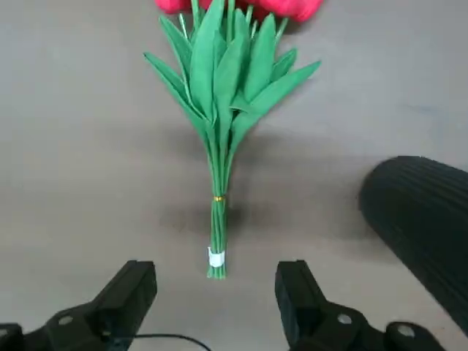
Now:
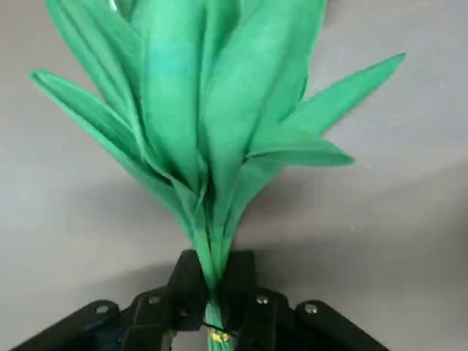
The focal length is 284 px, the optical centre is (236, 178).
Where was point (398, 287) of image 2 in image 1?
[311, 207]
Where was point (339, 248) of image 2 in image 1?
[289, 178]
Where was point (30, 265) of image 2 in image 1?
[124, 134]
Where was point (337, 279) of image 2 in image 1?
[282, 193]
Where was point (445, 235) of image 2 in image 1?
[343, 189]
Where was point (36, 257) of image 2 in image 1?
[128, 130]
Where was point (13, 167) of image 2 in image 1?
[130, 77]
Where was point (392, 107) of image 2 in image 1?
[342, 115]
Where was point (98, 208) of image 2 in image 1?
[171, 115]
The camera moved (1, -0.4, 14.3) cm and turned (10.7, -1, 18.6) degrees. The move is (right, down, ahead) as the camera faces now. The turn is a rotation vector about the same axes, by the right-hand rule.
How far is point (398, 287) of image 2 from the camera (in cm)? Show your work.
Match in image 1: (311, 207)
Lens distortion: small
Corrected for the turn = (311, 207) rotated by (-10.7, 1, -18.6) degrees = (333, 234)
Shift in x = 333 − 398 = -65 px
Pixels from centre = 333 − 236 = 97 px
Depth = (focal length × move right − pixels from centre × move ahead) ÷ shift = (284 × 1 − 97 × 14.3) ÷ (-65) = (284 − 1387.1) ÷ (-65) = -1103.1 ÷ (-65) = 17.0 cm
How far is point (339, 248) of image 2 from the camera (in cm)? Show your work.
Match in image 1: (289, 178)
Lens distortion: small
Corrected for the turn = (289, 178) rotated by (-10.7, 1, -18.6) degrees = (301, 213)
Shift in x = 301 − 339 = -38 px
Pixels from centre = 301 − 236 = 65 px
Depth = (focal length × move right − pixels from centre × move ahead) ÷ shift = (284 × 1 − 65 × 14.3) ÷ (-38) = (284 − 929.5) ÷ (-38) = -645.5 ÷ (-38) = 17.0 cm
